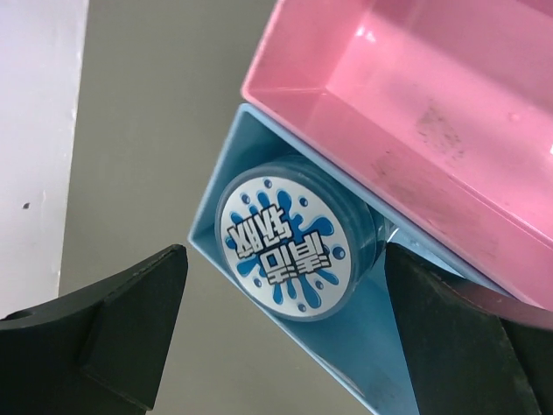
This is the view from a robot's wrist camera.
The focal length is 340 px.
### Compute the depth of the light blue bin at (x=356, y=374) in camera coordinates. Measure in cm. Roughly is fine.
It's roughly 14cm from the lens.

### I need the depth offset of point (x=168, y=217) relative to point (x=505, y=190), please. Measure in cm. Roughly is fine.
Around 12cm, I think.

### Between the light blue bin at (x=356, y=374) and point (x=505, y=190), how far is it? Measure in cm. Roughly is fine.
Around 10cm, point to point.

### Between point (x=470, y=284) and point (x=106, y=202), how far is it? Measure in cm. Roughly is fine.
Estimated: 30cm.

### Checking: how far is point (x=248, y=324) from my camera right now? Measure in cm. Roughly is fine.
Depth: 26cm.

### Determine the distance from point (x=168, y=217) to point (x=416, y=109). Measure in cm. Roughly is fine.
Straight line: 20cm.

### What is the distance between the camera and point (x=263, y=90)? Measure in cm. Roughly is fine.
Estimated at 13cm.

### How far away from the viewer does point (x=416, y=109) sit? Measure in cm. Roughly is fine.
The camera is 16cm from point (x=416, y=109).

